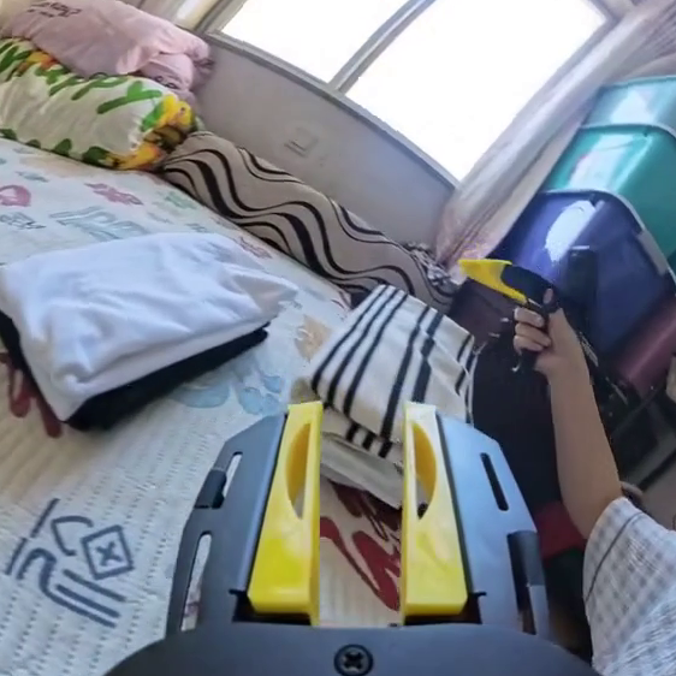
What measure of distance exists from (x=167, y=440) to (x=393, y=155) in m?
1.355

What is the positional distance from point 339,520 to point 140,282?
289mm

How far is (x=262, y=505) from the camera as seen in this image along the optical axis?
75mm

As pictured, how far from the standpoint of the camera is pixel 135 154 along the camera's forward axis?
823 millimetres

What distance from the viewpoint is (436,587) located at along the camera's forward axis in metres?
0.054

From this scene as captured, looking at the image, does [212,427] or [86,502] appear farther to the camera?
[212,427]

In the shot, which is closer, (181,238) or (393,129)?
(181,238)

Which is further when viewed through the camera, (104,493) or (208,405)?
(208,405)

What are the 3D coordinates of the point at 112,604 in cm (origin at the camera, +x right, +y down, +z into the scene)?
(-13.5, 14.3, 12.9)

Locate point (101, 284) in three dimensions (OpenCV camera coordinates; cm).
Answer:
(-19.8, -5.1, 24.8)

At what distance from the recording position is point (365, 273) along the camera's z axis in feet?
3.529

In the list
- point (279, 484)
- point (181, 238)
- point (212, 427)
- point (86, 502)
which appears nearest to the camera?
point (279, 484)

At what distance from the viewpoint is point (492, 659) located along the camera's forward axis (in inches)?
1.34

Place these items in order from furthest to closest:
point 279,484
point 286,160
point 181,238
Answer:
1. point 286,160
2. point 181,238
3. point 279,484

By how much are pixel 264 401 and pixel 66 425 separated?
210 millimetres

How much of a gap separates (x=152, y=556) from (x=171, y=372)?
164 mm

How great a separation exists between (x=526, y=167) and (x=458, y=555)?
1391 millimetres

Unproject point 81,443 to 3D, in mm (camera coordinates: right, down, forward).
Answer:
(-192, 68, 202)

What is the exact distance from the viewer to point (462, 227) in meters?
1.182

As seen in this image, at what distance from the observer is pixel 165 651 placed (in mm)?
38

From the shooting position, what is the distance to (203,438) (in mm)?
280

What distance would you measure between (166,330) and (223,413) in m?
0.105

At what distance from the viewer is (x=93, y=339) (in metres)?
0.205
